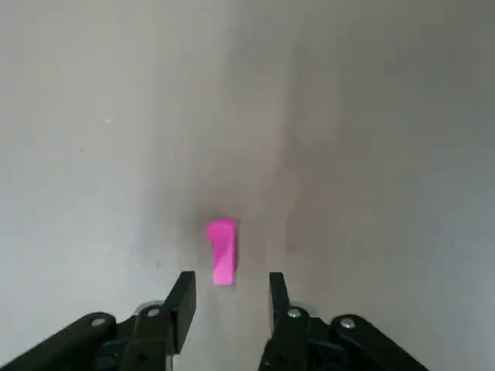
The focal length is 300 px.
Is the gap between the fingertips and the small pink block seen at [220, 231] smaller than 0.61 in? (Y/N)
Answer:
N.
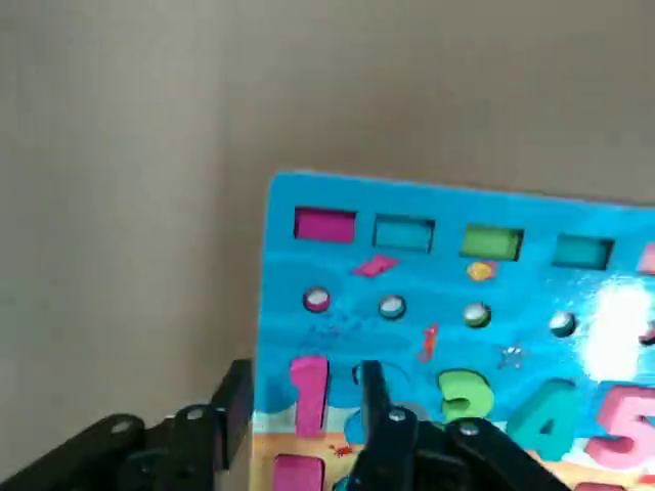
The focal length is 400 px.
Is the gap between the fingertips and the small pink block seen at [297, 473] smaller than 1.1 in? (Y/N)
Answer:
N.
